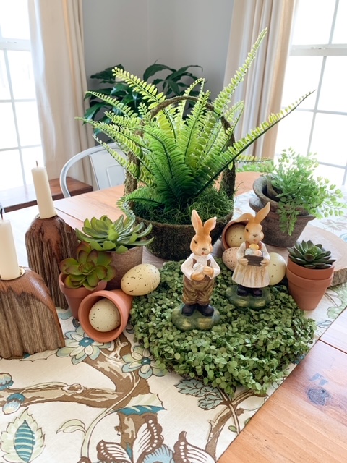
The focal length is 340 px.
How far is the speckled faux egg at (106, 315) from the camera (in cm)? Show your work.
Edges: (104, 298), (104, 332)
Real size ≈ 6.5 cm
Size in the image = 332 - 298 = 34 px
Depth = focal length · real size / size in the image = 340 · 6.5 / 34 = 65.0 cm
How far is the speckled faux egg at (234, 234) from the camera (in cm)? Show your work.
Edges: (234, 223), (234, 247)
Real size ≈ 5.8 cm
Size in the image = 247 - 223 = 24 px
Depth = focal length · real size / size in the image = 340 · 5.8 / 24 = 82.2 cm
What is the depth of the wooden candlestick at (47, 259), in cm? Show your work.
Edges: (67, 224), (55, 305)
Real size ≈ 16.6 cm
Size in the image = √((67 - 55)² + (305 - 224)²) = 82 px
Depth = focal length · real size / size in the image = 340 · 16.6 / 82 = 68.8 cm
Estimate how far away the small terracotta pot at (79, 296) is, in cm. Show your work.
Edges: (58, 283), (107, 283)
Real size ≈ 9.5 cm
Size in the image = 107 - 58 = 49 px
Depth = focal length · real size / size in the image = 340 · 9.5 / 49 = 65.9 cm
